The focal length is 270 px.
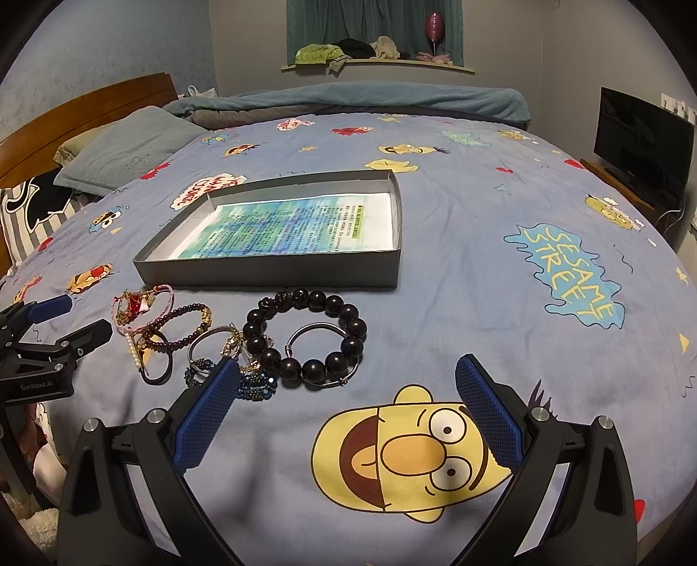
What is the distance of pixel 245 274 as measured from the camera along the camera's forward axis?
22.4 cm

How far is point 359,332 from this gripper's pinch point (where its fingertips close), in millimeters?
49

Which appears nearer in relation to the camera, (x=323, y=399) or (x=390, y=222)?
(x=323, y=399)

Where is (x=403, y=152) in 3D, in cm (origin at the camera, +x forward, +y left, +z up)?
(51.5, -12.4, 28.5)

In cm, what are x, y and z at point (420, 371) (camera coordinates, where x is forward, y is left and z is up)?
(16.2, -4.9, -5.6)

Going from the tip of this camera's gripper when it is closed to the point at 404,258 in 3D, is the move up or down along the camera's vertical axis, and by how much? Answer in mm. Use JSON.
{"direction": "up", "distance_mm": 61}

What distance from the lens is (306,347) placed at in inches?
7.19

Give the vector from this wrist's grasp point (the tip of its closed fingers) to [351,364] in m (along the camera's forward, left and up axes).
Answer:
(0.041, -0.003, -0.015)

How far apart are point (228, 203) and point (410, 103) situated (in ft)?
3.18

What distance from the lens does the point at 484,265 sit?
22.8 centimetres

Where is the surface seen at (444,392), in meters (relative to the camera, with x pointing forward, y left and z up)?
(0.151, -0.062, -0.067)

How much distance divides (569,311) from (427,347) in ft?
0.49

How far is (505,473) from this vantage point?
0.11 metres

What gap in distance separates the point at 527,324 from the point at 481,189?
263 millimetres

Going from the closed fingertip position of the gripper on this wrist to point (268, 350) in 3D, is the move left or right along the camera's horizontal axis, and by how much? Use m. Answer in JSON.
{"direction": "left", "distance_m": 0.050}

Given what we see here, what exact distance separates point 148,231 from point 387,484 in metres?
0.49

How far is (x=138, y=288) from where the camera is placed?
262 millimetres

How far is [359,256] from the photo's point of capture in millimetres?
198

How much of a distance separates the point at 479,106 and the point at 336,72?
4.809 feet

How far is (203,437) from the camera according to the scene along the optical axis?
0.230ft

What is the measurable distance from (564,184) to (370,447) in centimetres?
59.4

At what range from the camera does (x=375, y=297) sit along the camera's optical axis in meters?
0.21

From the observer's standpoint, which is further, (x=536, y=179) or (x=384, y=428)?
(x=536, y=179)

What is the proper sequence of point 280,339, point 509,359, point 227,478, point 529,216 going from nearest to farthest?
1. point 227,478
2. point 509,359
3. point 280,339
4. point 529,216

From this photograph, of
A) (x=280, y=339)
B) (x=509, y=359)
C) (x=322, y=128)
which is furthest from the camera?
(x=322, y=128)

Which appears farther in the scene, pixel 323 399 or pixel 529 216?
pixel 529 216

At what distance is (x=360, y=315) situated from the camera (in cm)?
19.9
